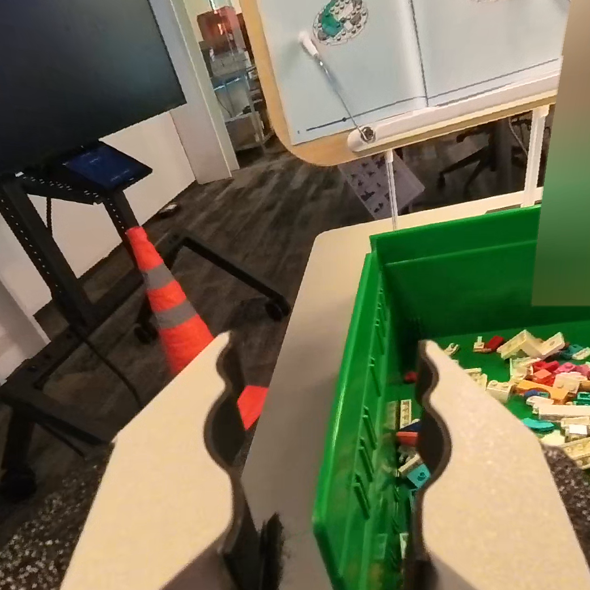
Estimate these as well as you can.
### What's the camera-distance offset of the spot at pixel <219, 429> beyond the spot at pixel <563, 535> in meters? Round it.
0.03 m

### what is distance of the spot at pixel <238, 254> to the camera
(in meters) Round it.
3.14 m

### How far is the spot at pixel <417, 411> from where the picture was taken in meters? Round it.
0.32 m

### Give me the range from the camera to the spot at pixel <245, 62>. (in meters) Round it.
5.64 m

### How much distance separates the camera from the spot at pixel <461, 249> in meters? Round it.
0.38 m

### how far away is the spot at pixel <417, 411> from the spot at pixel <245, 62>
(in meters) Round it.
5.89 m

